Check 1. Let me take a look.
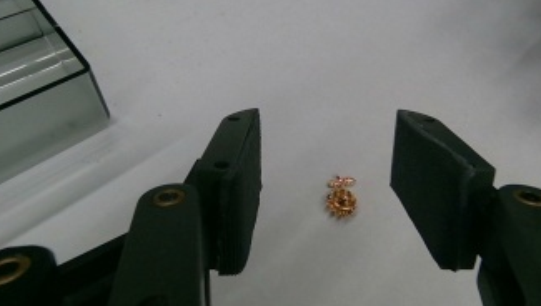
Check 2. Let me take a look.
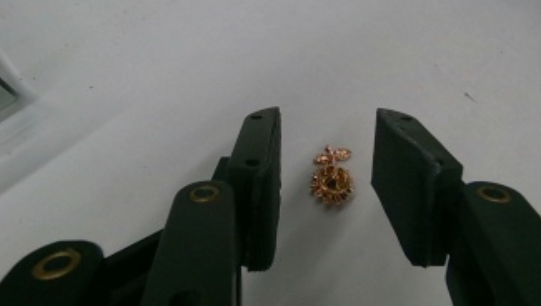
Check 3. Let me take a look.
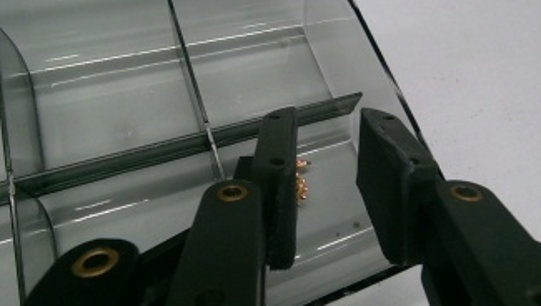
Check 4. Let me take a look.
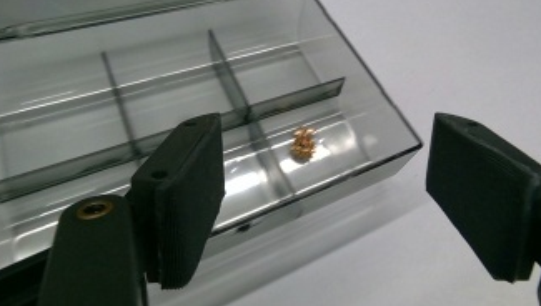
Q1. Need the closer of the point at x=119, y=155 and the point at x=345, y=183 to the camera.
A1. the point at x=345, y=183

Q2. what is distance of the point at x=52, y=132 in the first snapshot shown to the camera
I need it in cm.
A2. 14.7 cm

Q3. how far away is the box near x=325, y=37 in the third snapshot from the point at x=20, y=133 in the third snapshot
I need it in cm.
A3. 11.7 cm

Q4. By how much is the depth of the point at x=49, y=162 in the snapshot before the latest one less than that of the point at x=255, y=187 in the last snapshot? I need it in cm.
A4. 5.3 cm

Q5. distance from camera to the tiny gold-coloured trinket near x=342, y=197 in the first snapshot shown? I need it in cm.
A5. 16.6 cm

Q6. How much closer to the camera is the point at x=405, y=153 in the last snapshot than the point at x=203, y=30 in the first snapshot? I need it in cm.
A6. 4.6 cm

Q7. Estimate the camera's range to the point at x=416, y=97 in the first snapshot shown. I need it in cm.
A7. 20.1 cm

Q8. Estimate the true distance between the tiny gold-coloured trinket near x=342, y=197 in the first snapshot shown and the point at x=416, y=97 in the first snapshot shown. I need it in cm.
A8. 8.2 cm

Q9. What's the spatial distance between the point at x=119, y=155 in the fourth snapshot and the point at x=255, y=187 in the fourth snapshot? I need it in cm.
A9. 6.8 cm

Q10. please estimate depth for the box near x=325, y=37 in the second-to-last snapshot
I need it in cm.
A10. 15.3 cm

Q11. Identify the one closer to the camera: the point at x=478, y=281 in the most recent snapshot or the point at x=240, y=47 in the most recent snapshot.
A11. the point at x=478, y=281 in the most recent snapshot

